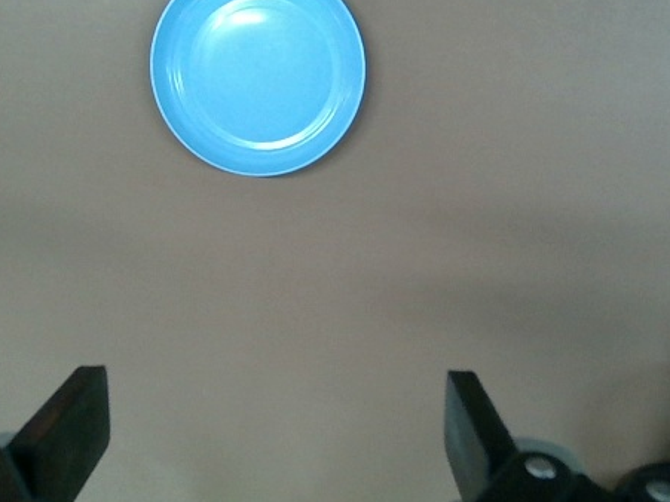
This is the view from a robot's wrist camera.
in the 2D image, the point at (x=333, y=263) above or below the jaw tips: above
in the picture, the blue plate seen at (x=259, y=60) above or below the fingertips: above
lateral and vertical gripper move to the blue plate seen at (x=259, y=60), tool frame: left 4 cm / up 12 cm
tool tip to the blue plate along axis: 40 cm
